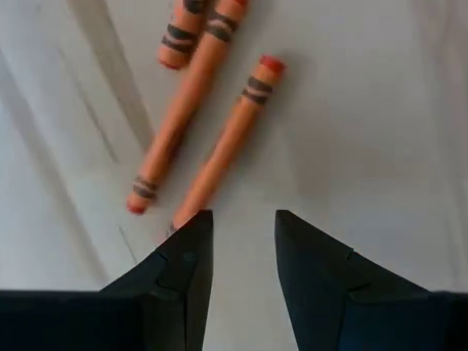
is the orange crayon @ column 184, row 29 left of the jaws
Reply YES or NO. YES.
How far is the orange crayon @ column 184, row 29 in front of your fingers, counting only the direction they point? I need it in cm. 1.0 cm forward.
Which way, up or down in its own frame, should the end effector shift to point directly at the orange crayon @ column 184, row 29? Up.
